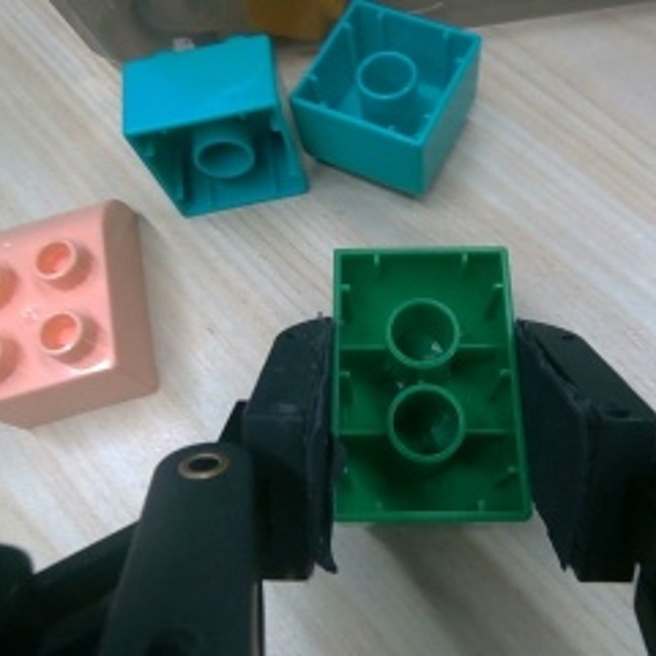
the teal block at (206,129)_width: 32 millimetres
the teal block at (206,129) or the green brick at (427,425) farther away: the teal block
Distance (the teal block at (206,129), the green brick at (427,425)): 78 millimetres
